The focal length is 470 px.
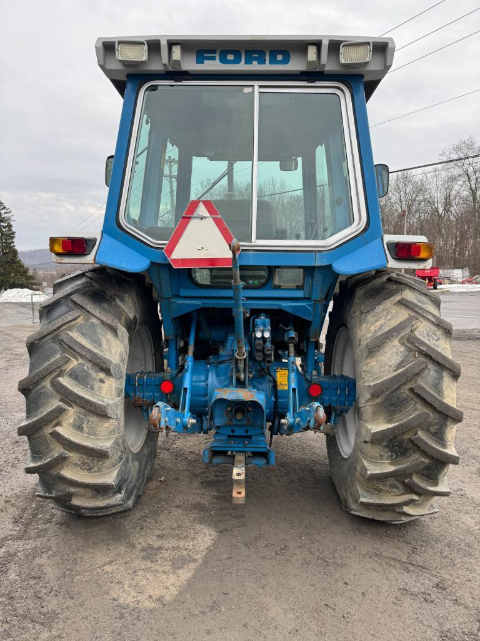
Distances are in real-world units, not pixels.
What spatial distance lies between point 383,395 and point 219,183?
1.68m

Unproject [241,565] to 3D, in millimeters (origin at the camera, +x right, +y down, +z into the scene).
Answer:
(8, 1276, 2469)

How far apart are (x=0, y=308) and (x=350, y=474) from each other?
19501mm

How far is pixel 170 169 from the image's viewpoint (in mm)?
3393

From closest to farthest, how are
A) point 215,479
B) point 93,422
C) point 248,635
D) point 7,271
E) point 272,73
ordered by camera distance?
1. point 248,635
2. point 93,422
3. point 272,73
4. point 215,479
5. point 7,271

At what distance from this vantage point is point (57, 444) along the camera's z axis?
7.68 ft

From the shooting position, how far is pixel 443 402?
7.84 feet

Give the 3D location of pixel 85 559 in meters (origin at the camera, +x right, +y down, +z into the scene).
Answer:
(-0.82, 1.26, 2.51)

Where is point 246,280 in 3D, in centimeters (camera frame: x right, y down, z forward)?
(4, -25, 296)

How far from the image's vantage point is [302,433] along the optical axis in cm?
466

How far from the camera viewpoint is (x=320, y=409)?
255 cm

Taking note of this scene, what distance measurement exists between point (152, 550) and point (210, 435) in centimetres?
201

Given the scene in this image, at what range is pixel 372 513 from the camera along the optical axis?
8.53 ft

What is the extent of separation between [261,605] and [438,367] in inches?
56.7

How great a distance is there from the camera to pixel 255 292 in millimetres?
2941

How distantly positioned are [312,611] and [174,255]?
6.13ft

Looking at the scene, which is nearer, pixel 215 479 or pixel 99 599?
pixel 99 599

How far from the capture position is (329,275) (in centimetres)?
287

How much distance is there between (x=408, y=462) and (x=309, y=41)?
239cm

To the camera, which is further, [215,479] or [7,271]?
[7,271]

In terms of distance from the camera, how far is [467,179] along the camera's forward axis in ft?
140

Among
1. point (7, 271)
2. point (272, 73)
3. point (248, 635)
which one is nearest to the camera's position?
point (248, 635)

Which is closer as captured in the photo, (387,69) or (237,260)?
(237,260)
